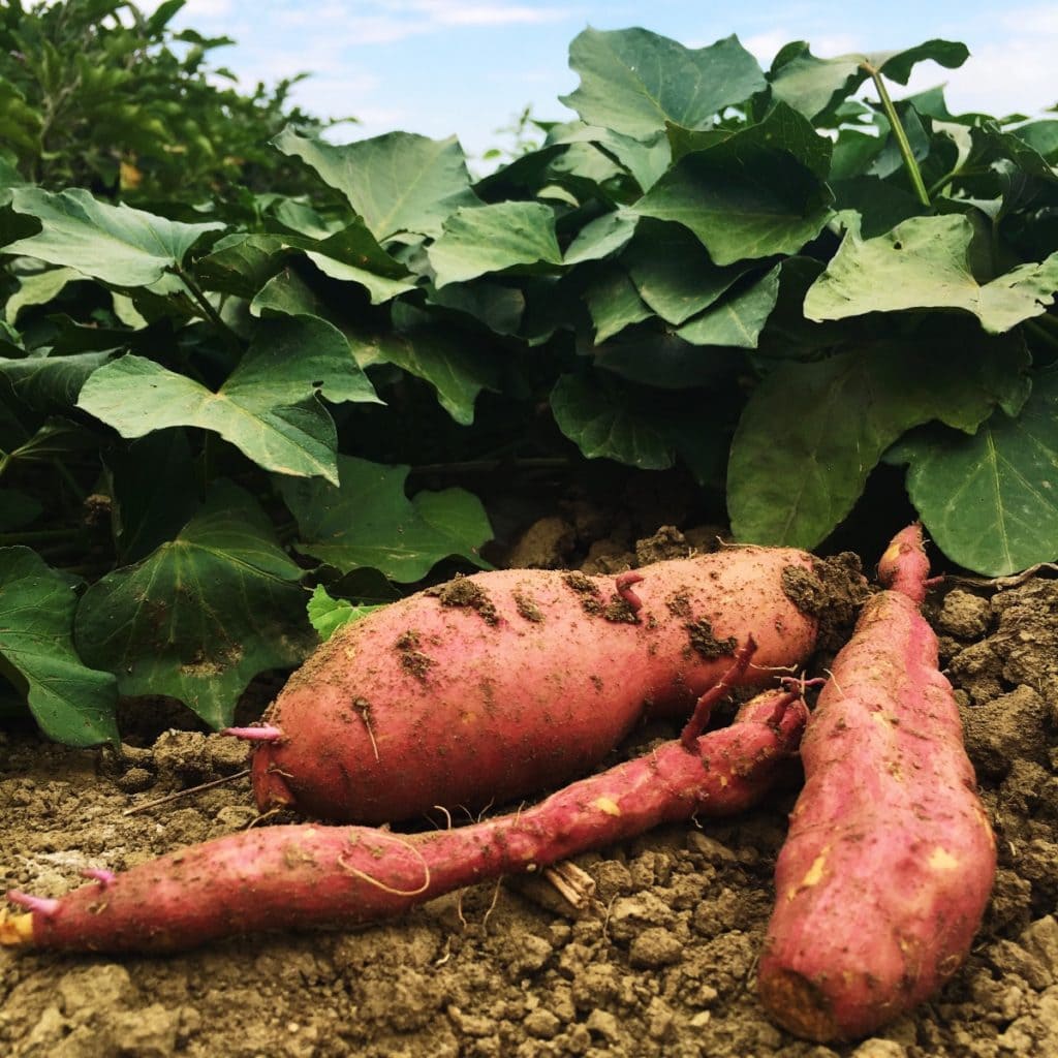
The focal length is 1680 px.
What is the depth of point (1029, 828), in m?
0.56
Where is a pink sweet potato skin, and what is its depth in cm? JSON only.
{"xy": [406, 863], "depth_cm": 52.4}
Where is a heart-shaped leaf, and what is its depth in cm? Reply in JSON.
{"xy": [200, 611], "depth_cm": 65.5}
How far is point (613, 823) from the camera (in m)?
0.55
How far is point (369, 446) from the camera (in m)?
0.82
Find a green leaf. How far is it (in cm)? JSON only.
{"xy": [852, 425], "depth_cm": 71.7}
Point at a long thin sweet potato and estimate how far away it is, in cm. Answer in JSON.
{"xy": [520, 678], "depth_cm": 57.4}
